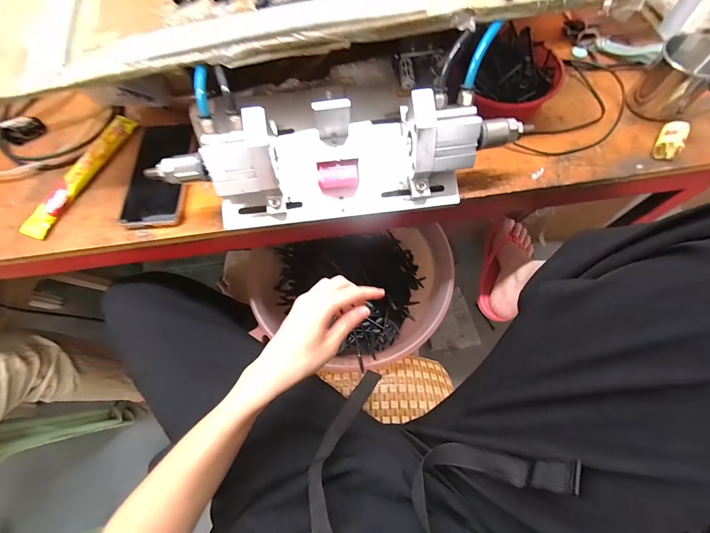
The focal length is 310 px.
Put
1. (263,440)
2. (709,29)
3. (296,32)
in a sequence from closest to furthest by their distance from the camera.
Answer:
(296,32) < (263,440) < (709,29)

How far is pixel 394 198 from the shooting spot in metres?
0.365

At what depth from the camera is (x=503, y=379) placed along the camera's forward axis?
1.012 feet

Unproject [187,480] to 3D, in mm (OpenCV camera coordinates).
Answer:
(-145, 184, 264)

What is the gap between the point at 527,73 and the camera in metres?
0.392

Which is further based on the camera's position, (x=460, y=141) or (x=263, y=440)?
(x=263, y=440)

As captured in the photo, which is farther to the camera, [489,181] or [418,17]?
[489,181]

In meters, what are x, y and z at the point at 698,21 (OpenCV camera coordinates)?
(1.109, -0.789, 0.986)

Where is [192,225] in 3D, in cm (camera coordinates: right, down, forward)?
(-20.5, -5.2, 38.7)

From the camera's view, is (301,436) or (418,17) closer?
(418,17)

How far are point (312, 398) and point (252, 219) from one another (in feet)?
0.801

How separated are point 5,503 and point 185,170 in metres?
1.448

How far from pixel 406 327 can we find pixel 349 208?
290 millimetres

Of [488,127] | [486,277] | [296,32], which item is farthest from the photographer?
[486,277]

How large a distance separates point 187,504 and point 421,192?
380mm

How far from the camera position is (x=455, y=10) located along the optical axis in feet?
0.951

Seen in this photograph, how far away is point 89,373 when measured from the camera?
72.8 centimetres

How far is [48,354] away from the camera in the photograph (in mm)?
639

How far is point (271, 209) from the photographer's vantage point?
34.7cm

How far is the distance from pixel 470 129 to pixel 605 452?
0.973 ft

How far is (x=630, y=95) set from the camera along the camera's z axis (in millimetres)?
418

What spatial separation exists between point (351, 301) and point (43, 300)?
1.425 metres

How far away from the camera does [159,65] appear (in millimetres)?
296
